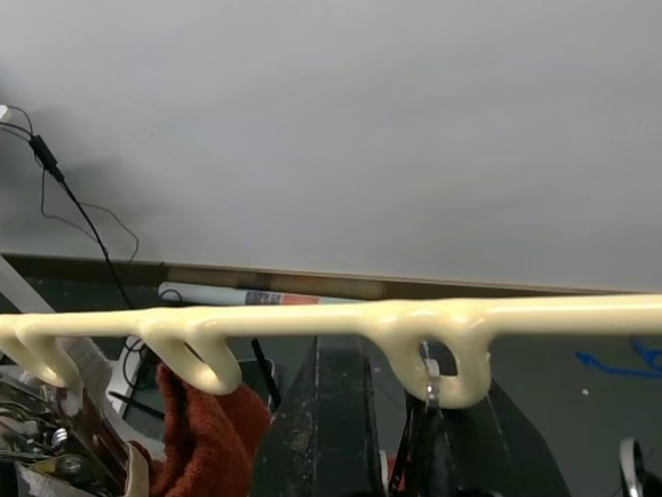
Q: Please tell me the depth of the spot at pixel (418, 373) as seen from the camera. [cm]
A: 7.0
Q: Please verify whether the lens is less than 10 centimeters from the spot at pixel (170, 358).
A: Yep
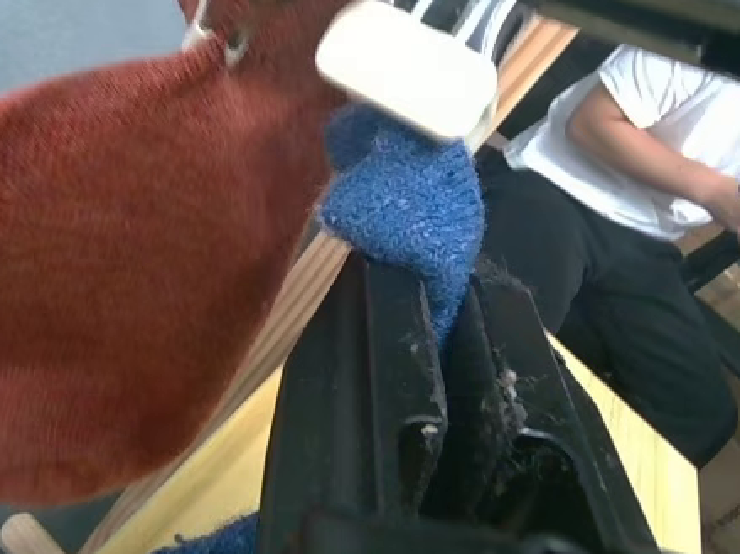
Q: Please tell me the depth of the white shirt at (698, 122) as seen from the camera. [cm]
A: 93.0
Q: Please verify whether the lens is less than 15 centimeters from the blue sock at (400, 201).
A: Yep
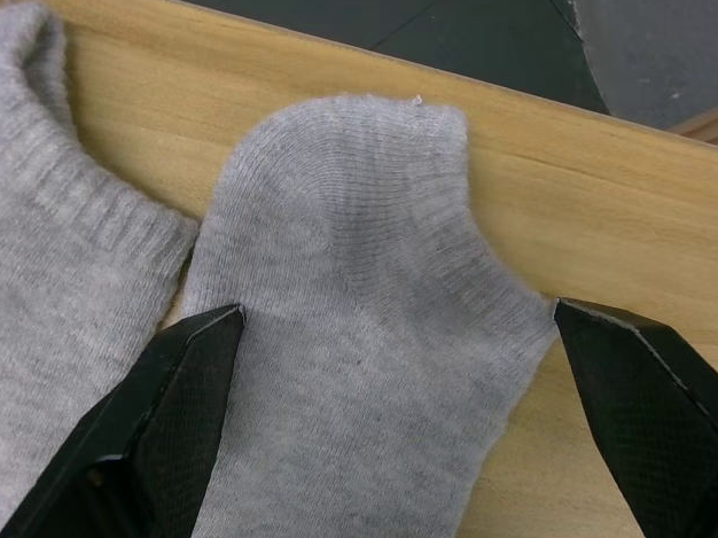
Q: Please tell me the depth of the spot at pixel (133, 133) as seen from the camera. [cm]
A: 9.8
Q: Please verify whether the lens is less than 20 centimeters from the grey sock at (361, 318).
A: Yep
